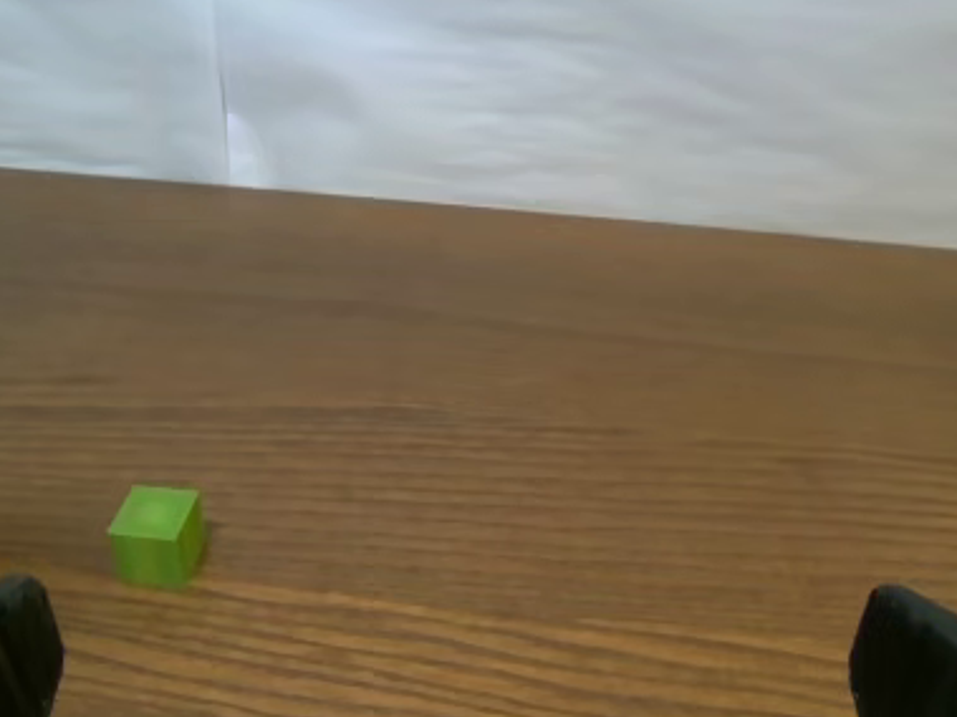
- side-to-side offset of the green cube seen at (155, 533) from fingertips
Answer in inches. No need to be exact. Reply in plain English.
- The side offset from the fingertips to the green cube seen at (155, 533) works out to 4 inches to the left.
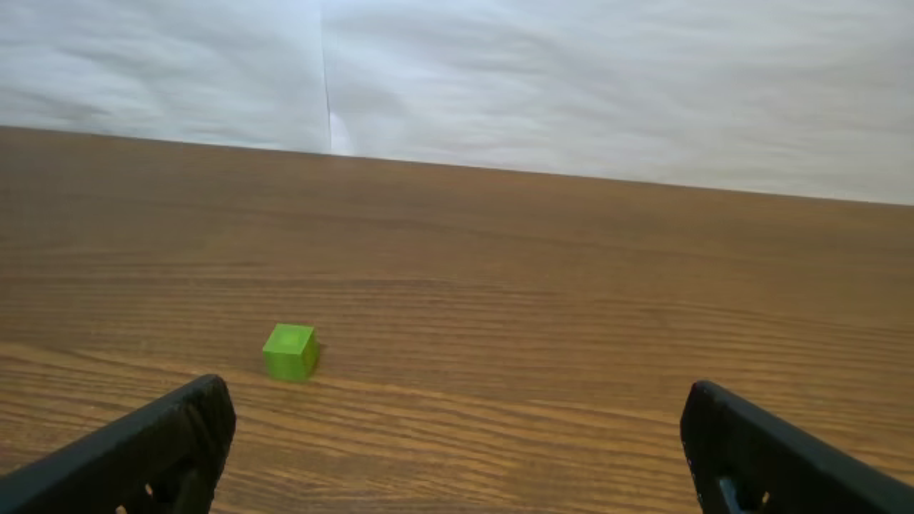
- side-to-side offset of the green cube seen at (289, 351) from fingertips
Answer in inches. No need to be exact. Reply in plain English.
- The side offset from the fingertips to the green cube seen at (289, 351) works out to 4 inches to the left.
